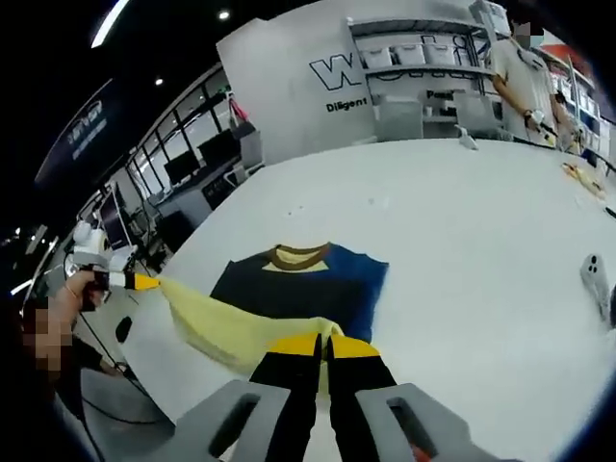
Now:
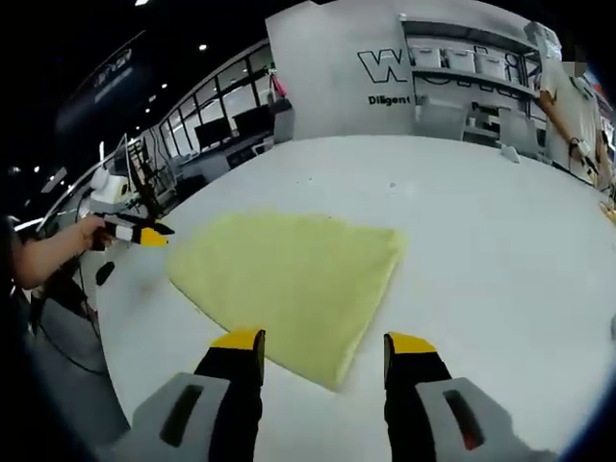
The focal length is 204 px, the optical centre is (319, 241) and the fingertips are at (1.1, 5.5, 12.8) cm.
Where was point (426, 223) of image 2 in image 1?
[403, 232]
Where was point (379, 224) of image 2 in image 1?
[367, 243]
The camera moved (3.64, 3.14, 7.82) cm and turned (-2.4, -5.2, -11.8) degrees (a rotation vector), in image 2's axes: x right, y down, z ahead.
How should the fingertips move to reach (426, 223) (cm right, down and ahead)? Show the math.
Match in image 1: (403, 232)
Lens distortion: too large to triangulate
Depth by eye ≈ 27.4 cm
Right of the camera ≈ 16.1 cm
Down from the camera ≈ -2.6 cm
From the fingertips = (right, down, depth) − fingertips = (16.1, -2.6, 27.4) − (1.1, 5.5, 12.8) = (15.0, -8.1, 14.6) cm
If I closed now, would that point be between the fingertips? no
